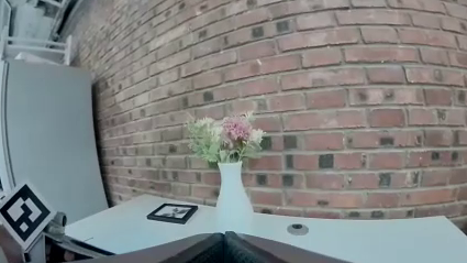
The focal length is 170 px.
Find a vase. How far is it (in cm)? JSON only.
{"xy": [234, 208], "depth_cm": 38.8}
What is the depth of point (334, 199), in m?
0.443
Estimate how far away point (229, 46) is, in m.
0.517
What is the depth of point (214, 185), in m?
0.625
